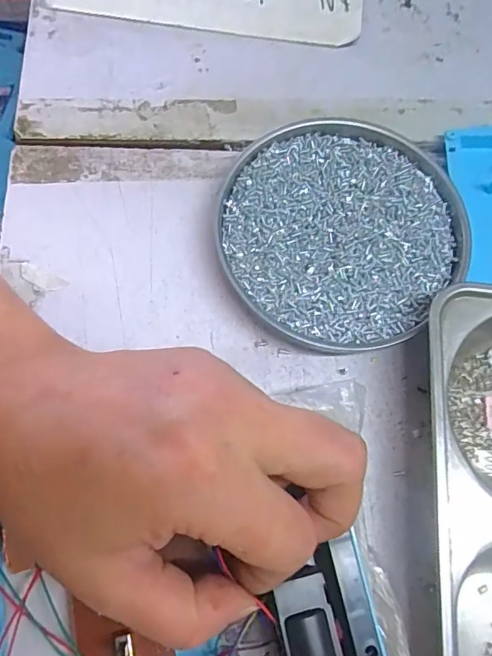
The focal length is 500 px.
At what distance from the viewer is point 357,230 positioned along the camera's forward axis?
0.284 m

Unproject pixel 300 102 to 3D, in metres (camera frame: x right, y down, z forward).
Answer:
(0.034, -0.143, 0.316)

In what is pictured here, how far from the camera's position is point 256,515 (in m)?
0.141

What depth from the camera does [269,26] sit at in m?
0.333

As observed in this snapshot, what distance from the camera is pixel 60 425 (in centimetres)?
15.0

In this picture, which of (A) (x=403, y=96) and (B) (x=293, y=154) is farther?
(A) (x=403, y=96)

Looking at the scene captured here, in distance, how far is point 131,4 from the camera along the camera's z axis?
1.103 feet

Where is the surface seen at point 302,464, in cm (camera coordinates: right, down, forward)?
(1.8, 4.2, 15.5)

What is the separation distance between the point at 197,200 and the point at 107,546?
0.679 ft

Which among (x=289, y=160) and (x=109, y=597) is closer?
(x=109, y=597)

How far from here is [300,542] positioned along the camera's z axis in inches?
5.83

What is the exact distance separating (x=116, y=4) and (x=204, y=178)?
145mm

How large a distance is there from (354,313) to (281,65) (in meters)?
0.177

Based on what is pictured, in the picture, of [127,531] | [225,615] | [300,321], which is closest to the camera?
[127,531]

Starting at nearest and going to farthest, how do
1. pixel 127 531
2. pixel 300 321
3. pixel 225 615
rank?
pixel 127 531, pixel 225 615, pixel 300 321

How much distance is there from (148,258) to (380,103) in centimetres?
18.0

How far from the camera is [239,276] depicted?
26.8 centimetres

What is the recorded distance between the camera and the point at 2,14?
3.581ft

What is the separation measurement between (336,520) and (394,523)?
9.9 cm

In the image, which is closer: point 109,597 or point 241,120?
point 109,597

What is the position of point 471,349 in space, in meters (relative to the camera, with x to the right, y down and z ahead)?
(0.121, 0.012, 0.267)

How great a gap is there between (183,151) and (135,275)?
0.085 m

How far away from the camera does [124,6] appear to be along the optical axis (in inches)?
13.21
